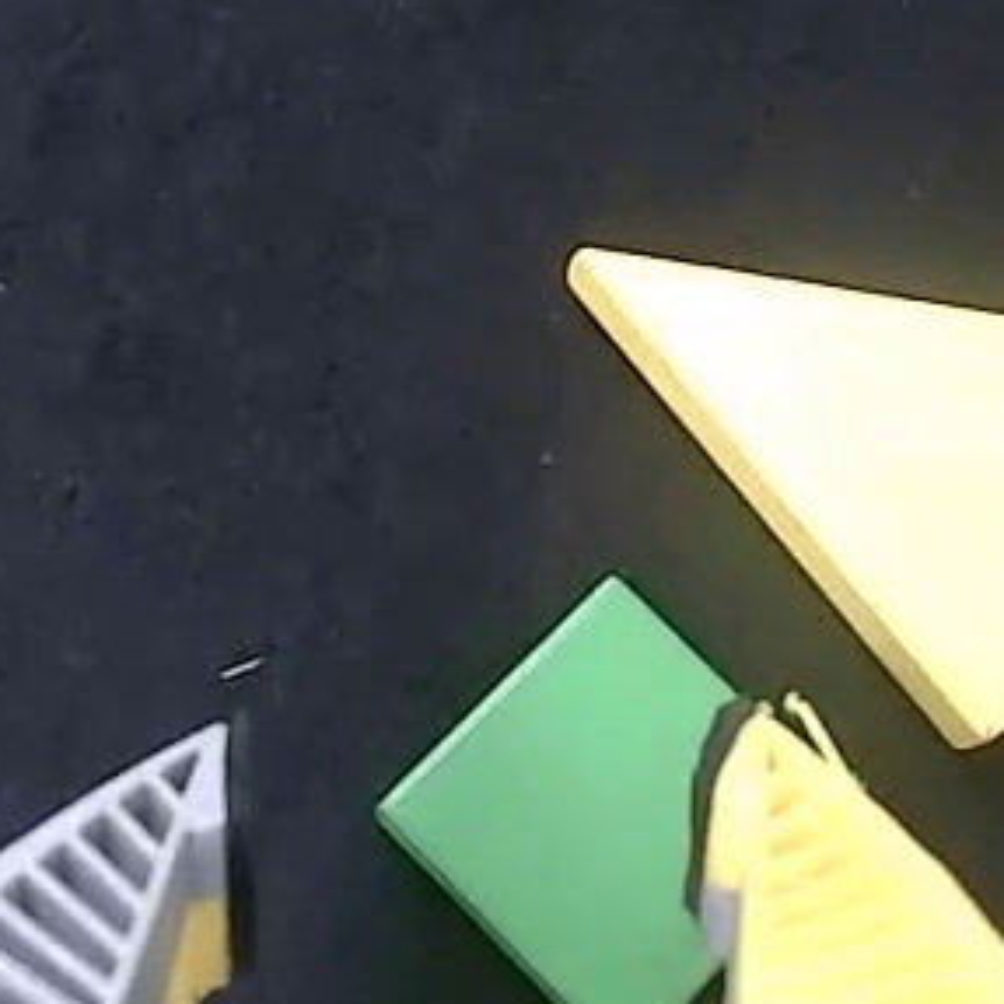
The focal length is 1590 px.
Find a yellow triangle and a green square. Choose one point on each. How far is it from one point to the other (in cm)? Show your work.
Yellow triangle: at (995, 484), depth ≈ 17.1 cm
Green square: at (547, 813), depth ≈ 15.9 cm
Offset in the image plane ≈ 5.9 cm
Depth offset = 17.1 - 15.9 = 1.2 cm
Straight-line distance = √(offset in the image plane² + depth offset²) = √(5.9² + 1.2²) = 6.0 cm
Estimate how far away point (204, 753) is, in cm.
12.5
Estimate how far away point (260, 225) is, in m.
0.18
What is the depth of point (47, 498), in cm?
17.2
